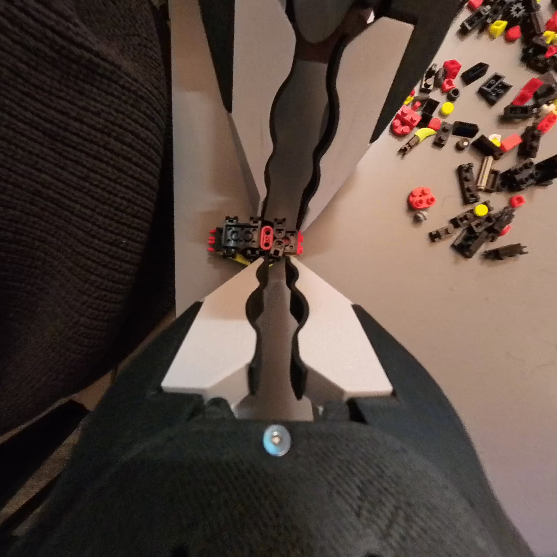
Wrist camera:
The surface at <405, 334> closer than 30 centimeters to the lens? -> Yes
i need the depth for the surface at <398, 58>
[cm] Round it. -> 9 centimeters
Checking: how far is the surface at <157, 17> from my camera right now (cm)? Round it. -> 17 centimeters
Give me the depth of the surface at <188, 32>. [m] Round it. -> 0.17 meters
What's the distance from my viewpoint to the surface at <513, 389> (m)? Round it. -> 0.17 meters
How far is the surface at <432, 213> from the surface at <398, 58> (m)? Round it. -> 0.11 meters
